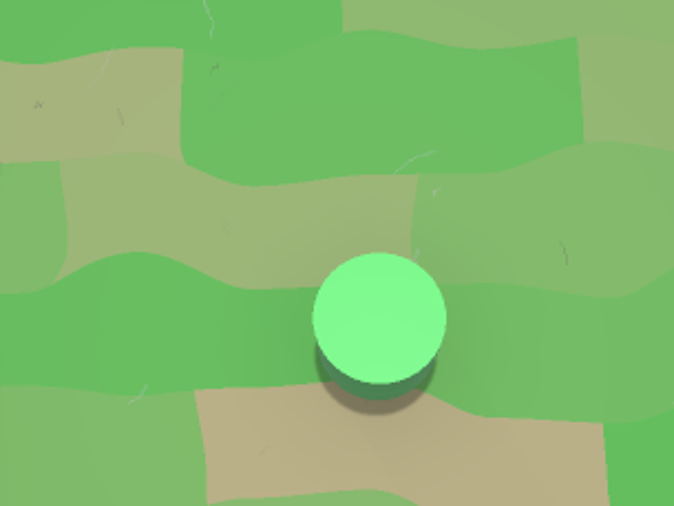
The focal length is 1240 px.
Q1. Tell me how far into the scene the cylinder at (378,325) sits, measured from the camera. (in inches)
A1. approx. 14.9 inches

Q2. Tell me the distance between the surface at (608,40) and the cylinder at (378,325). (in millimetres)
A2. approx. 145 millimetres

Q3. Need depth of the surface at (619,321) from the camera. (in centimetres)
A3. approx. 42.4 centimetres

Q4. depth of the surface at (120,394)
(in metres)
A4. approx. 0.421 metres

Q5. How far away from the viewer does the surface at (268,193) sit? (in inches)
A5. approx. 17.2 inches

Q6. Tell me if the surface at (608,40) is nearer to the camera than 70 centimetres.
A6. yes

